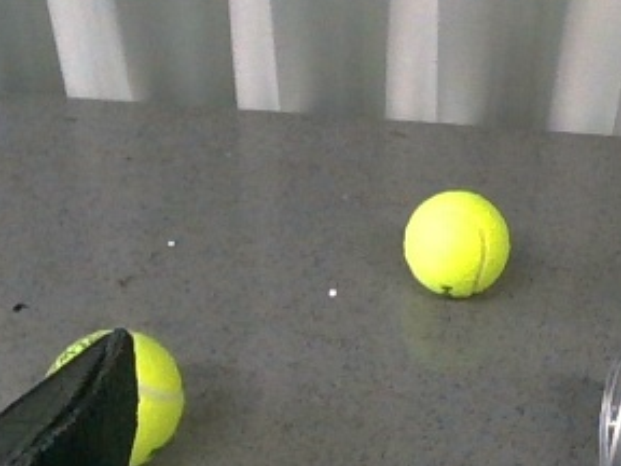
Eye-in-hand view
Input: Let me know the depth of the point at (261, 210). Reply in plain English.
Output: The point at (261, 210) lies at roughly 0.646 m from the camera.
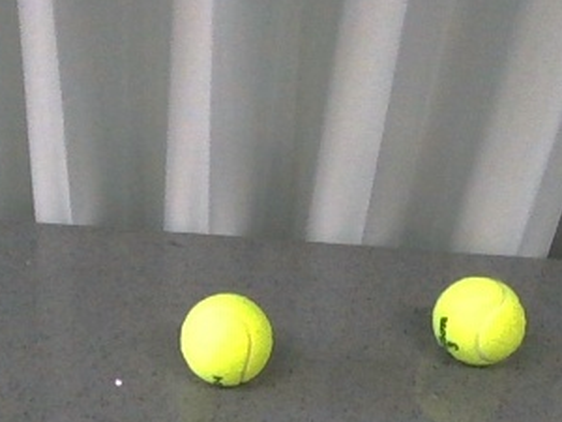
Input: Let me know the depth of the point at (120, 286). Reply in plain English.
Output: The point at (120, 286) lies at roughly 0.662 m from the camera.
